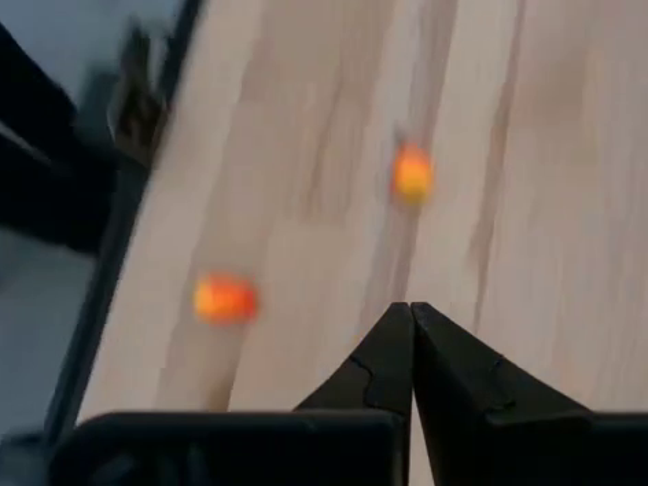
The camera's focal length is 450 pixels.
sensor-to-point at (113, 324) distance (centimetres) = 29.5
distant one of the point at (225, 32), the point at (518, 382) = point at (225, 32)
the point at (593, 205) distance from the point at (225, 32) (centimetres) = 28.4
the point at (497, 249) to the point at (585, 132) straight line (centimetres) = 10.1
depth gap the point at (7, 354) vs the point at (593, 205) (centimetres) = 85.1
